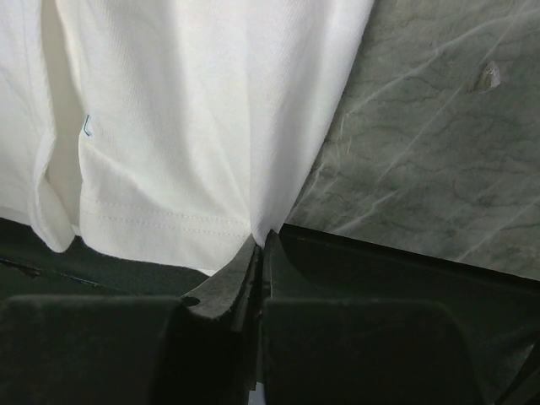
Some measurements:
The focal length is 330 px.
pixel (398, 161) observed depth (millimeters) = 124
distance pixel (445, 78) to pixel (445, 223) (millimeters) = 57
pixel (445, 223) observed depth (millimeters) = 133
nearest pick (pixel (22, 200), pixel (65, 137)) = pixel (65, 137)
